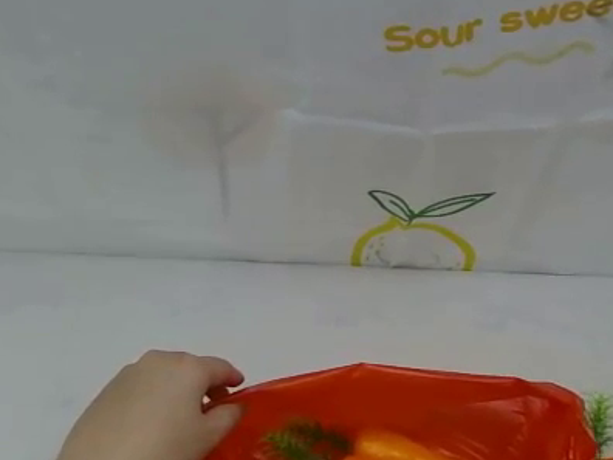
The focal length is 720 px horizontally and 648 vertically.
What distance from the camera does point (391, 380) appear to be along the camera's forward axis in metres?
0.571

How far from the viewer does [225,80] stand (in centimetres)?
56.8

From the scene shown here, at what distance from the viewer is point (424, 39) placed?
51.1 cm

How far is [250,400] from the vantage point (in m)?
0.561

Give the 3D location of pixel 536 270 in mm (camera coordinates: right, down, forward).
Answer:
(245, 47, 768)

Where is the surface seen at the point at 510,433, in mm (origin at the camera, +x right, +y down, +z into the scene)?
(184, 204, 655)

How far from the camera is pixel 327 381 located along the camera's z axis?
565mm

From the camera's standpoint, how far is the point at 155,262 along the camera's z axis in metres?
0.814

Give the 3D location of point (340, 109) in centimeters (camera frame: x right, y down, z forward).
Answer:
(2.7, -10.7, 57.9)

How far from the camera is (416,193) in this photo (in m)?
0.668

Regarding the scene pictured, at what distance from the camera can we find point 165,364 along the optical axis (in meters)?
0.497

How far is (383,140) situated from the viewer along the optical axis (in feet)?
2.001
